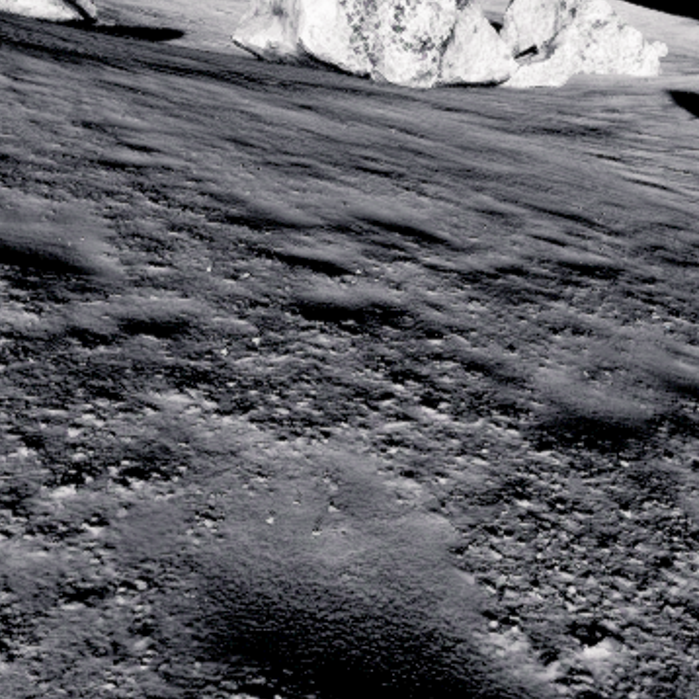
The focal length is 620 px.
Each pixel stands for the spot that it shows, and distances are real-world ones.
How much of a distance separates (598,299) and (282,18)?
1129 inches

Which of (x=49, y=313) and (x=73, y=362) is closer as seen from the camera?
(x=73, y=362)

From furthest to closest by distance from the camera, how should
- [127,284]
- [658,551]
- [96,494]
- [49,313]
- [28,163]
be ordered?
[28,163]
[127,284]
[49,313]
[658,551]
[96,494]

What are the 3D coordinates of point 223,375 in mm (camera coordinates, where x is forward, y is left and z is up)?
(3981, 756, -141)

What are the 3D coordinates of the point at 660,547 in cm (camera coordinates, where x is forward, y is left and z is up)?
(328, -166, -104)

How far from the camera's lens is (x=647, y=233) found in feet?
33.7

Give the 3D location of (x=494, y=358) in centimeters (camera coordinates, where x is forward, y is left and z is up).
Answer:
(490, -117, -5)

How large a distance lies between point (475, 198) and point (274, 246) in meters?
4.93

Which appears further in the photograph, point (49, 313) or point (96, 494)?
point (49, 313)

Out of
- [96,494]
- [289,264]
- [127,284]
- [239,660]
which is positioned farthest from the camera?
[289,264]

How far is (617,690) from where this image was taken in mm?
2511

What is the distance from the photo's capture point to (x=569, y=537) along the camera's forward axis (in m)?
3.22

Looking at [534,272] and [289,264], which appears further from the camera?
[534,272]

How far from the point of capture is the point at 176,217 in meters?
6.36

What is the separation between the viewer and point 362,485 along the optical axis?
3304 mm

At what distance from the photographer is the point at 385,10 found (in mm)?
25526

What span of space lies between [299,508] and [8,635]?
119 cm

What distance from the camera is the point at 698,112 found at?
28454 millimetres

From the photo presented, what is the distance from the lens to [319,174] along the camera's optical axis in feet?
30.2

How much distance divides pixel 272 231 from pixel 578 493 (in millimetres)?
4207

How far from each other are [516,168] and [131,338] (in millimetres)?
11217

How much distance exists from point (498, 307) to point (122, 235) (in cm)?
351

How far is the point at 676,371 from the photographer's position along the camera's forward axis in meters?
5.34
